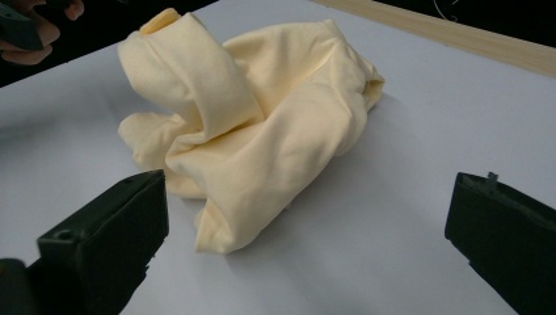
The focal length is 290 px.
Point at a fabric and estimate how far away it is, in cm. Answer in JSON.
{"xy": [269, 95], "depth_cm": 20.2}
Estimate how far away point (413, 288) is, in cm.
16.9
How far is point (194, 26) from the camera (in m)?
0.167
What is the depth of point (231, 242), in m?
0.170
